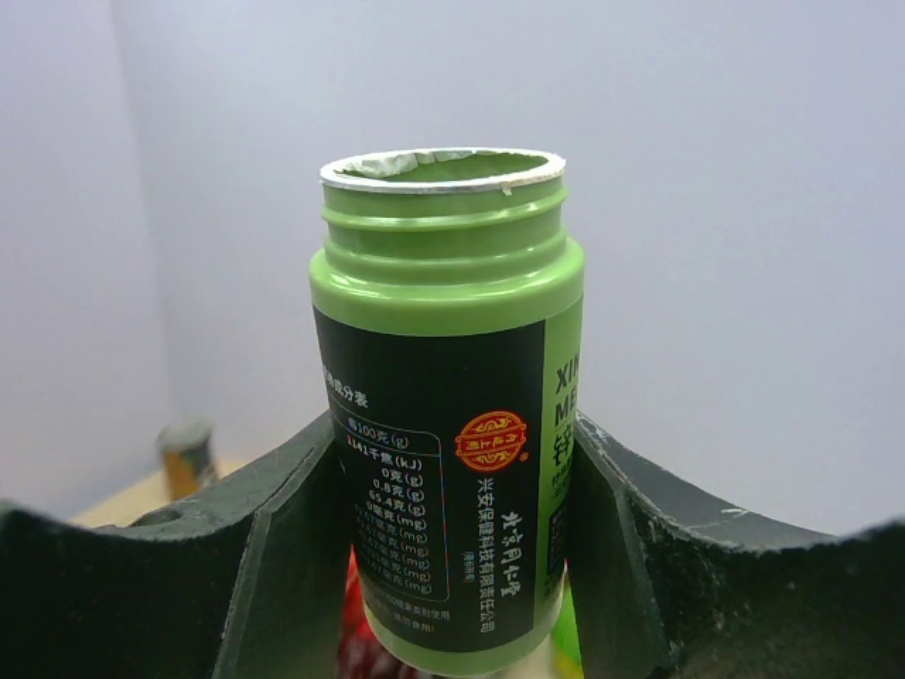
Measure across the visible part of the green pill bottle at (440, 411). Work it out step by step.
Real size ≈ 4.5 cm
Edges: (331, 411), (574, 411)
Size in pixels = 574 − 331 = 243 px
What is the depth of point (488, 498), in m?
0.098
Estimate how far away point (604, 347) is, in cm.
61.1
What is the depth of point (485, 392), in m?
0.088
